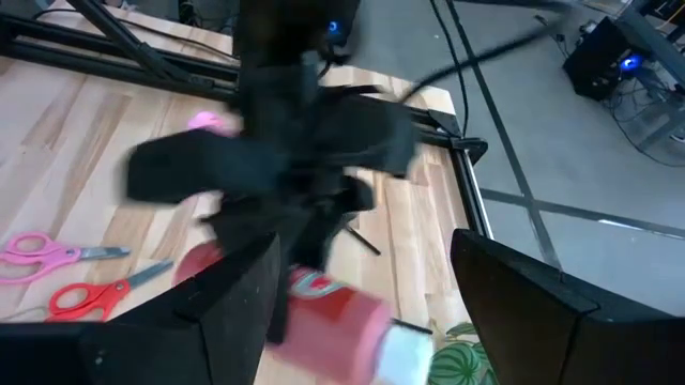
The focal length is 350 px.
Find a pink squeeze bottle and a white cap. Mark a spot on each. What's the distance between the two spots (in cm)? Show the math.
Pink squeeze bottle: at (346, 342), depth ~ 17.3 cm
White cap: at (405, 354), depth ~ 17.2 cm
Difference in the image plane ~ 3.0 cm
Depth difference = 17.3 - 17.2 = 0.1 cm
Total distance = sqrt(difference in the image plane**2 + depth difference**2) = sqrt(3.0**2 + 0.1**2) = 3.0 cm
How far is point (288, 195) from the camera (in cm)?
18.2
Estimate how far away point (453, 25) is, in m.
3.093
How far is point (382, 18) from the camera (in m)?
2.787
